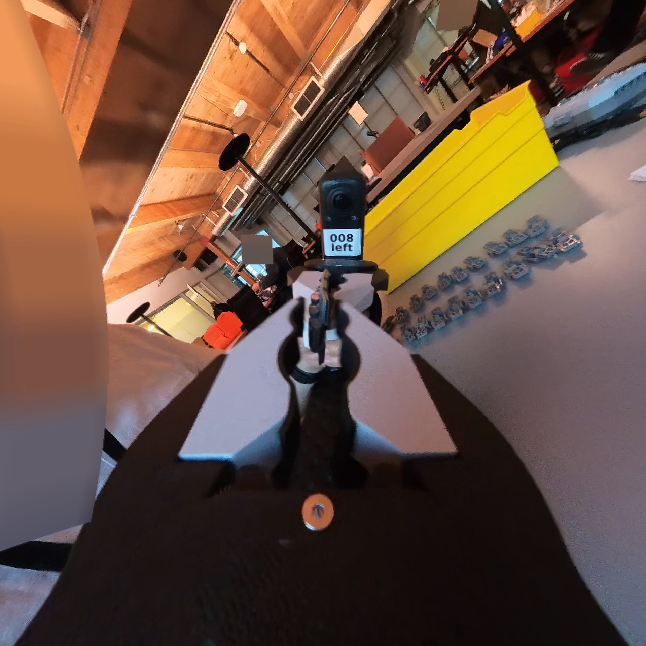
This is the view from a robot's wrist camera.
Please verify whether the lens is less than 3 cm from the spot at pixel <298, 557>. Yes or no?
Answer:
no
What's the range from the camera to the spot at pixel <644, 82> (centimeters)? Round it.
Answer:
29 cm
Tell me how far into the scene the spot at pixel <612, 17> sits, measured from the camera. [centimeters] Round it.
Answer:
207 cm
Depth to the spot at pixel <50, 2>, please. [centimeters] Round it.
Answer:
193 cm
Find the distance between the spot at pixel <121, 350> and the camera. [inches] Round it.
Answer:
12 in
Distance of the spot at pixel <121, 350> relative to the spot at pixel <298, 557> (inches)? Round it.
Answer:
14 in
